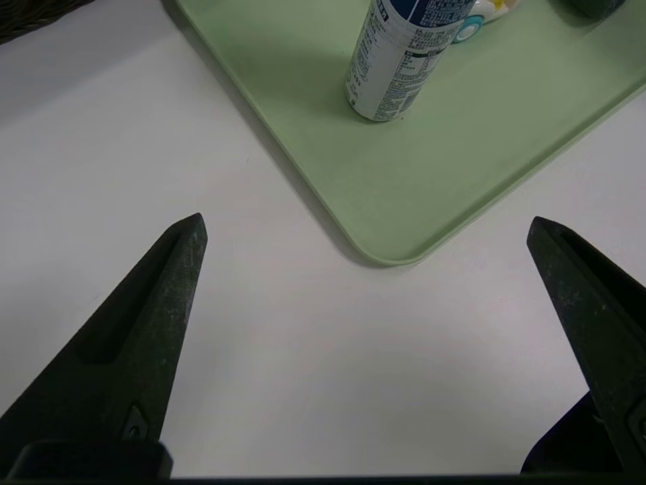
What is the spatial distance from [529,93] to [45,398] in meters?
0.358

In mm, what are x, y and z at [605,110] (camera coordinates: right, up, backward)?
(225, 105, -336)

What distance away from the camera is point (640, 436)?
78mm

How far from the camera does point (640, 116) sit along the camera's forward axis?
0.341 metres

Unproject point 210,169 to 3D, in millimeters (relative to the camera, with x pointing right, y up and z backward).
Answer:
(-72, 47, -284)

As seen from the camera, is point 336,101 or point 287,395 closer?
point 287,395

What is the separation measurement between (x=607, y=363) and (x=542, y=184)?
0.849 ft

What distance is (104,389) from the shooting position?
0.071 m

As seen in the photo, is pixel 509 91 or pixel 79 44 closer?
pixel 79 44

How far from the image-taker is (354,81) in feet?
0.907

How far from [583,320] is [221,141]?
0.804ft

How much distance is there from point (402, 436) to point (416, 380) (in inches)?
1.35

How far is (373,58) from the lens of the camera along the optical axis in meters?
0.244

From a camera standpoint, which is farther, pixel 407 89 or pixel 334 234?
pixel 334 234

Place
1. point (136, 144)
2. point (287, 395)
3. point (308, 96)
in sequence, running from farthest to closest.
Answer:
point (308, 96) → point (136, 144) → point (287, 395)

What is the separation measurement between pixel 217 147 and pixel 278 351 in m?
0.138

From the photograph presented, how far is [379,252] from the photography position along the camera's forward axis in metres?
0.285

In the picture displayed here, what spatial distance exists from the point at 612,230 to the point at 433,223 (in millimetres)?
142

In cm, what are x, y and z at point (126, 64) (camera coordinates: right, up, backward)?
(-13.1, 11.9, -29.2)

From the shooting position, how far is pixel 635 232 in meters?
0.317

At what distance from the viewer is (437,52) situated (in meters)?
0.230

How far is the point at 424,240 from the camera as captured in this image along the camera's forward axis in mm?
291

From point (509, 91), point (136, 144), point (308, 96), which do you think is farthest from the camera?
point (509, 91)
